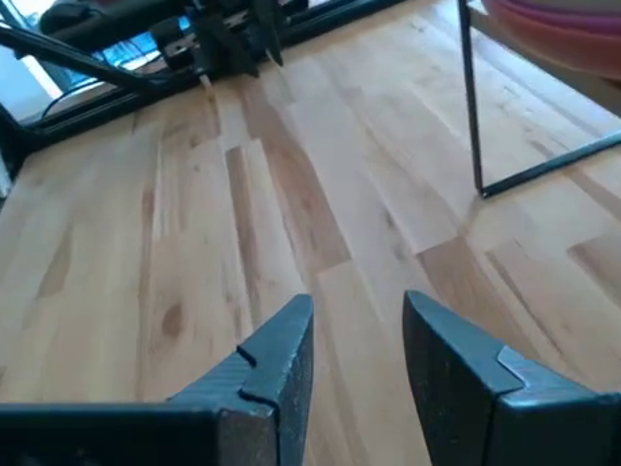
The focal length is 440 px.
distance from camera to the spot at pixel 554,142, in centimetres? around 36.7 centimetres
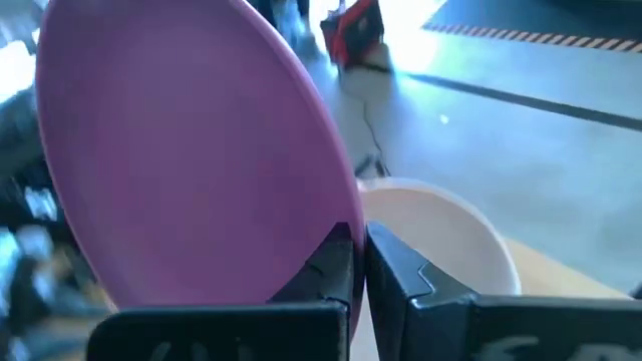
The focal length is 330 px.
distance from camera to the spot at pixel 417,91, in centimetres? around 199.5 centimetres
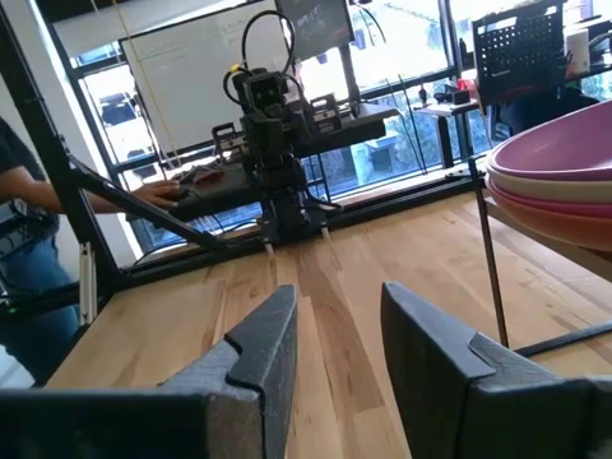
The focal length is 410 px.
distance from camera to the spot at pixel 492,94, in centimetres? around 226.6 centimetres
